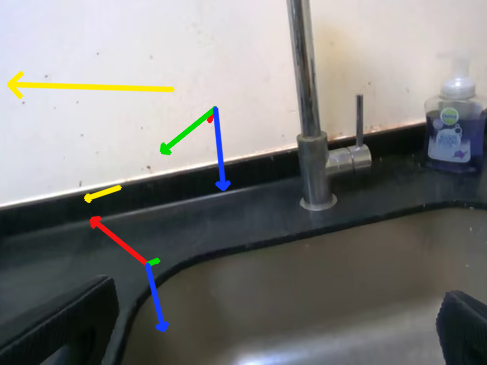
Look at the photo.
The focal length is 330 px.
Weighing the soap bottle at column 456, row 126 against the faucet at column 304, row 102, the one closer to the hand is the faucet.
